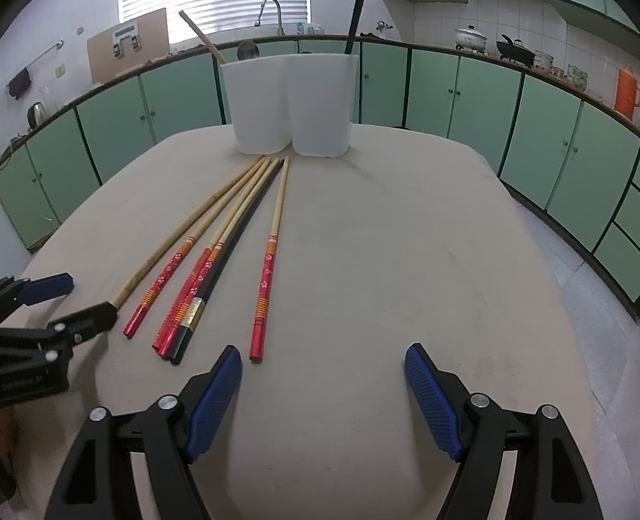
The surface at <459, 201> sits 220 mm from the camera.
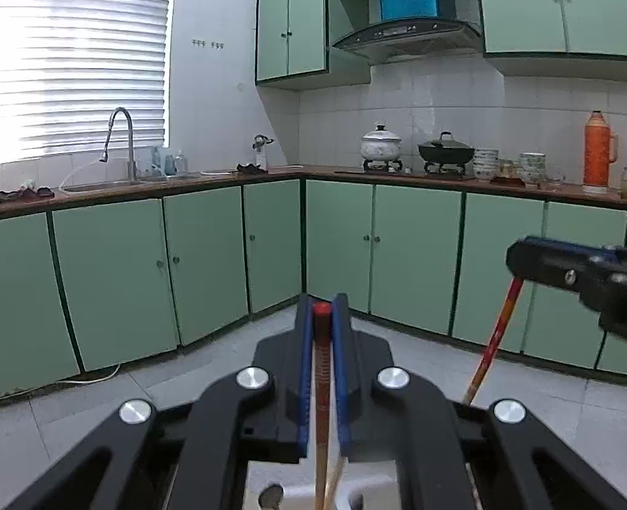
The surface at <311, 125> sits 2704 mm from the camera.
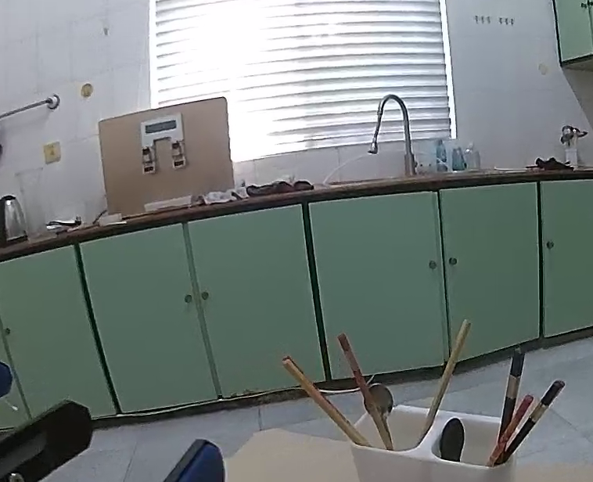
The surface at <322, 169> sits 2256 mm from the camera.
